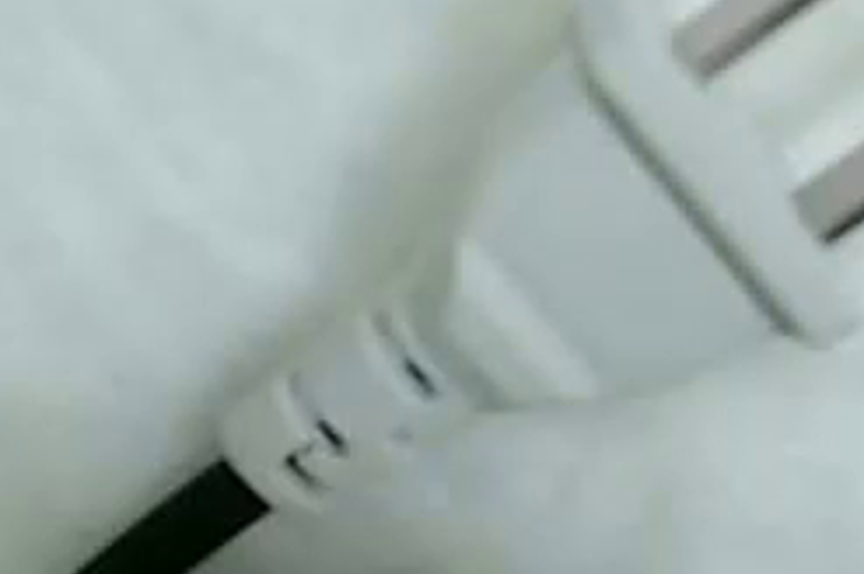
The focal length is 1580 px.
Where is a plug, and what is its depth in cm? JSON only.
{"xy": [641, 236], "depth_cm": 9.0}
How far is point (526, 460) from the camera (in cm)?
10.9
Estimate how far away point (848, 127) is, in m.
0.097
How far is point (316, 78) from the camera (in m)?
0.096
